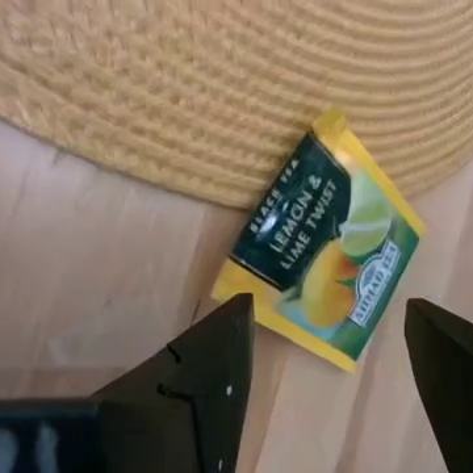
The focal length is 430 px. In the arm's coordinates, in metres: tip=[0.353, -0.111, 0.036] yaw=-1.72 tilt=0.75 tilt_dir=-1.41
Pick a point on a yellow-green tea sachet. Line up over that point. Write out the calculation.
Yellow-green tea sachet: at (319, 242)
Spot straight below the gripper: (282, 297)
Gap right in the picture ~ 0.013 m
Gap up in the picture ~ 0.016 m
Picture right, in the arm's axes = (cos(yaw), sin(yaw)) = (cos(-1.72), sin(-1.72)) = (-0.149, -0.989)
Picture up, in the arm's axes = (-sin(yaw), cos(yaw)) = (0.989, -0.149)
Move = gap right * picture right + gap up * picture up = 0.013 * (-0.149, -0.989) + 0.016 * (0.989, -0.149) = (0.014, -0.015) m
Goal = tip + move = (0.353, -0.111) + (0.014, -0.015) = (0.367, -0.126) m
Distance to move = sqrt(0.014**2 + (-0.015)**2) = 0.021 m
Lined up before moving (within 0.02 m)? 0.021 >= 0.02, so no
